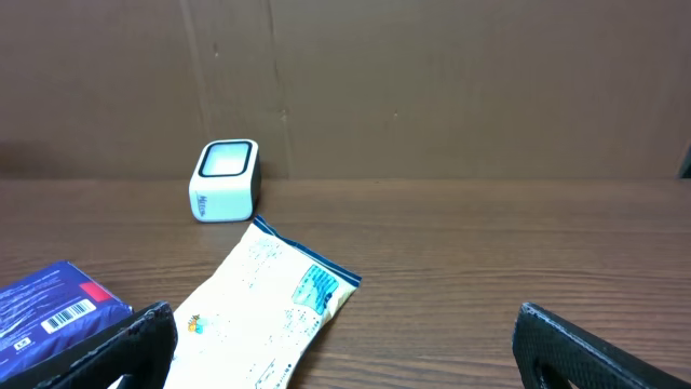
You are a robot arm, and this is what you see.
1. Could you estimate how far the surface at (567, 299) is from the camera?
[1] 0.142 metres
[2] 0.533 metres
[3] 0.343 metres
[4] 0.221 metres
[3]
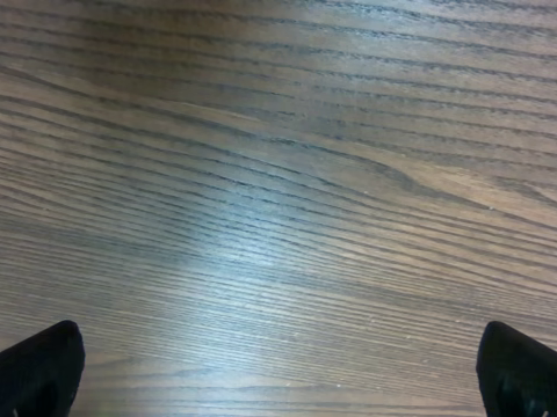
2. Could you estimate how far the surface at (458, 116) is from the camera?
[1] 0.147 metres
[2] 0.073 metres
[1]
